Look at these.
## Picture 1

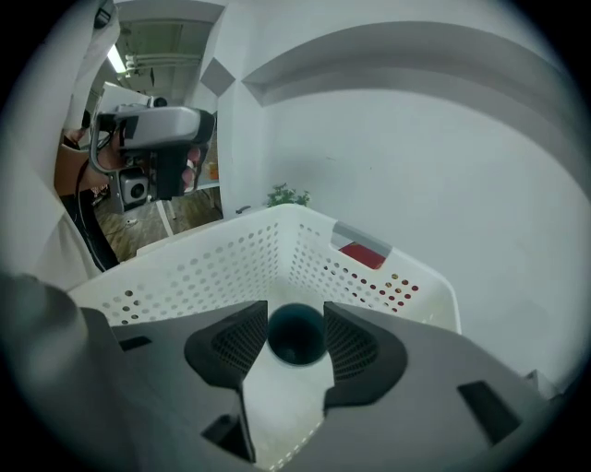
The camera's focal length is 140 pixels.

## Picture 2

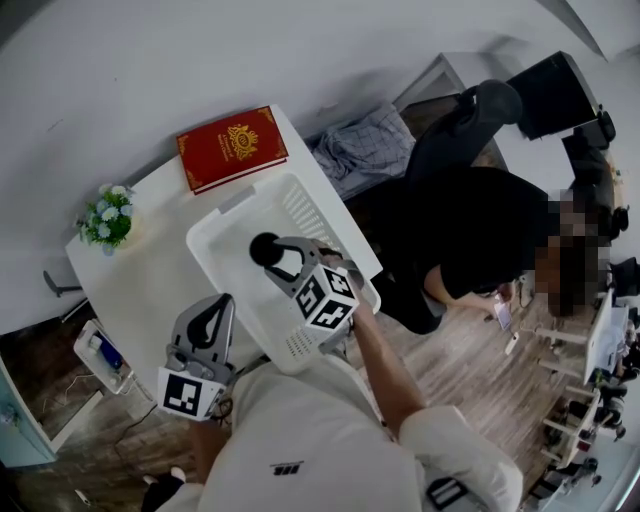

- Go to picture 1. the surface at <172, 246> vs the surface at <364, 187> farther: the surface at <364, 187>
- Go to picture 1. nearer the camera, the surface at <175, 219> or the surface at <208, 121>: the surface at <208, 121>
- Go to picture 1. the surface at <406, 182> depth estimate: 37 centimetres
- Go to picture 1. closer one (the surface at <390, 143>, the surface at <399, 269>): the surface at <399, 269>
